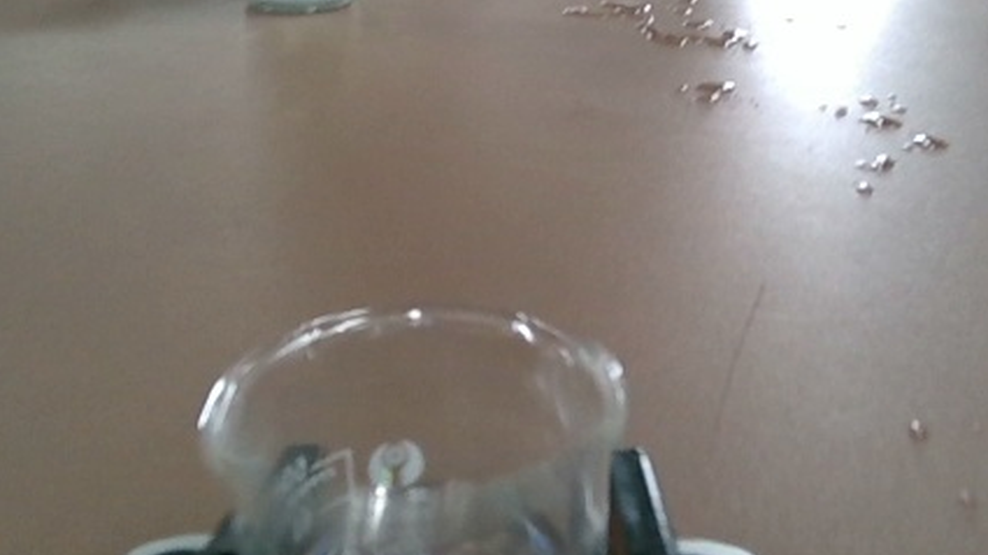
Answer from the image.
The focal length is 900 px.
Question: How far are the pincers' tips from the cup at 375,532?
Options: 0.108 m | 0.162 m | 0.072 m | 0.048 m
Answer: 0.048 m

